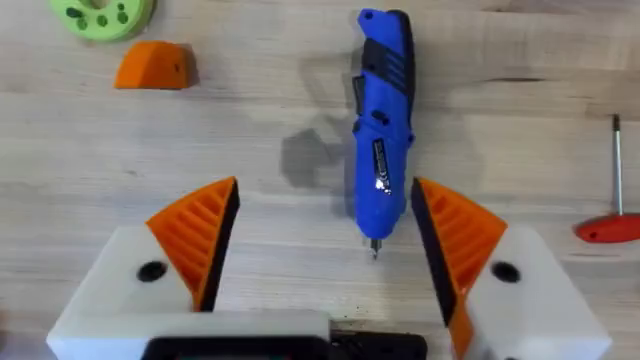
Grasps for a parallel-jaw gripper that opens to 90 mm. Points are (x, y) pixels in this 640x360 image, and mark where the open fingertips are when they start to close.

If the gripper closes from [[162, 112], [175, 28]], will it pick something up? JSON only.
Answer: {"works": false, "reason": "slips"}

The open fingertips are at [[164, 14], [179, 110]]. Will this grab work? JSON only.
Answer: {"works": false, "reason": "slips"}

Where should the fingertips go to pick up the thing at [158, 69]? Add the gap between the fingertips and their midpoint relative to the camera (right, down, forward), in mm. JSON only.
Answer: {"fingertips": [[139, 33], [149, 100]], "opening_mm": 52, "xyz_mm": [-144, -85, 293]}

